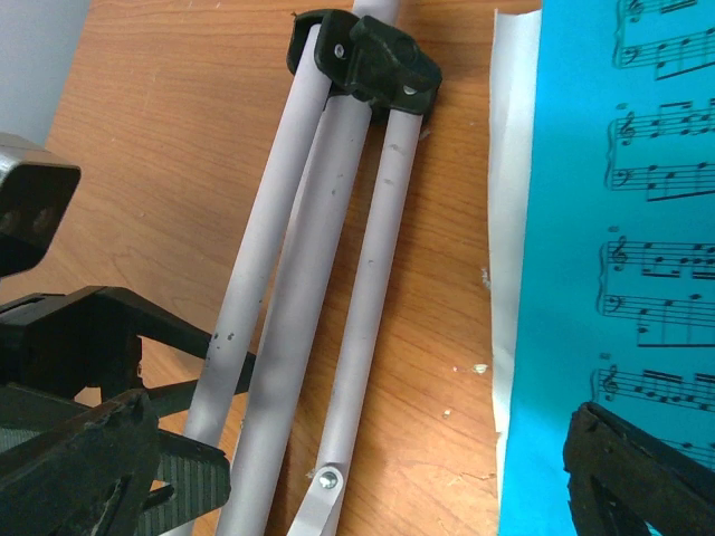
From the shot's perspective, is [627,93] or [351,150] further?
[351,150]

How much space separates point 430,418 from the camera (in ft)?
0.54

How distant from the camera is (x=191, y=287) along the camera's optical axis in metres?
0.26

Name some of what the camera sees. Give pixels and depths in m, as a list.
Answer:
- legs (368,293): 0.171 m
- black hub (369,56): 0.159 m

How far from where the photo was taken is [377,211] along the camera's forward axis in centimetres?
17.4

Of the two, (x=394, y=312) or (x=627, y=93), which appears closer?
(x=627, y=93)

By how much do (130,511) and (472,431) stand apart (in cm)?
11.2

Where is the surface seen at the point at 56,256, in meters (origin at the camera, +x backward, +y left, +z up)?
(-0.374, 0.260, 0.008)

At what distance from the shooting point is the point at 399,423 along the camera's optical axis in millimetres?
172

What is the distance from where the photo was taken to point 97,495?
0.08 m

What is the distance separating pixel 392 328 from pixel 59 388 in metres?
0.14

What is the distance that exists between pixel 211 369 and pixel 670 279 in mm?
146

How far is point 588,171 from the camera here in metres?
0.14

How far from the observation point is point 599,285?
0.14 metres

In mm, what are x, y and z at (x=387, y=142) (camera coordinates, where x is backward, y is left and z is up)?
(-176, -12, 50)

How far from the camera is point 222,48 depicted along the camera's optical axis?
0.28 metres

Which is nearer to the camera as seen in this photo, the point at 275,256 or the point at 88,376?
the point at 275,256

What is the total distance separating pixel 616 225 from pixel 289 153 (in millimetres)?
109
